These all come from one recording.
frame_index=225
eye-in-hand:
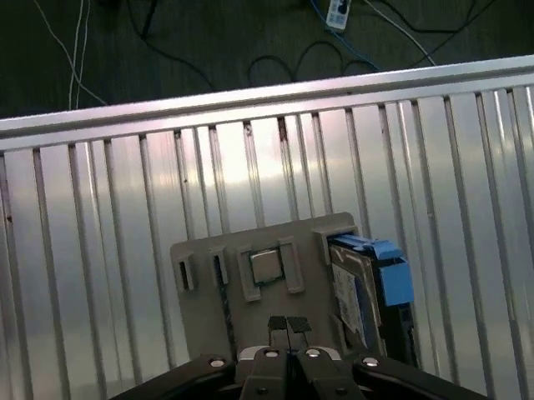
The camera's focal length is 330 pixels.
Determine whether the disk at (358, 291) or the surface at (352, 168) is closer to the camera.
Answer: The disk at (358, 291), it seems.
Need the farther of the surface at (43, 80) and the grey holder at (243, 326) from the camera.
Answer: The surface at (43, 80) is further.
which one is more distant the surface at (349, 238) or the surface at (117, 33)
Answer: The surface at (117, 33) is farther.
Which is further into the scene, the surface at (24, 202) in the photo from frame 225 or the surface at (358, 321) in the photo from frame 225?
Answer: The surface at (24, 202) in the photo from frame 225 sits farther back.
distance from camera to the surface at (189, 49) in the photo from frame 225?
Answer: It's roughly 122.9 cm from the lens.
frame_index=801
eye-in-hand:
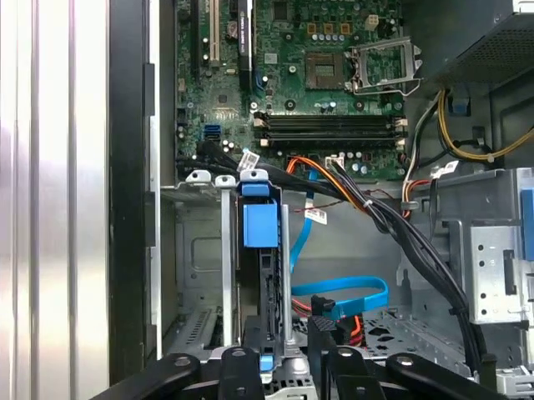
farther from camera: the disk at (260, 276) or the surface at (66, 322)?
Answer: It would be the surface at (66, 322).
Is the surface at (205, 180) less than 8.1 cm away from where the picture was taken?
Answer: no
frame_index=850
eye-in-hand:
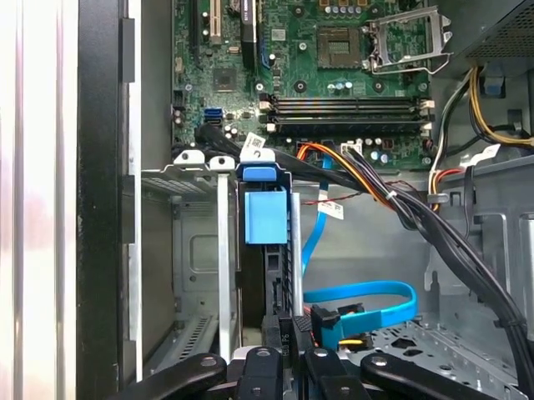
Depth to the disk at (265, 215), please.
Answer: Close to 16.4 cm.
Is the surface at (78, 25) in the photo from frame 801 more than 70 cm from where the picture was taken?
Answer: no
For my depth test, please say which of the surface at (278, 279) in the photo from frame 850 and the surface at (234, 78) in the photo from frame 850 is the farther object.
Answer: The surface at (234, 78) in the photo from frame 850 is farther.
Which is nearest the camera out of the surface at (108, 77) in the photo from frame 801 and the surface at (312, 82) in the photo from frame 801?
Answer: The surface at (108, 77) in the photo from frame 801 is the nearer one.
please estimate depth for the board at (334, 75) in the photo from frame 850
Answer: Close to 31.4 cm.
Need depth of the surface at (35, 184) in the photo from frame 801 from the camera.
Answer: The depth is 35.1 cm.
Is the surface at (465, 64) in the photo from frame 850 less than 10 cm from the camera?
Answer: no
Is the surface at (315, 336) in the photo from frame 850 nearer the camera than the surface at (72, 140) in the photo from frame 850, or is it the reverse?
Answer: The surface at (315, 336) in the photo from frame 850, I think.
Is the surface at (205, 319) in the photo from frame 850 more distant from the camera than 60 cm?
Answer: no
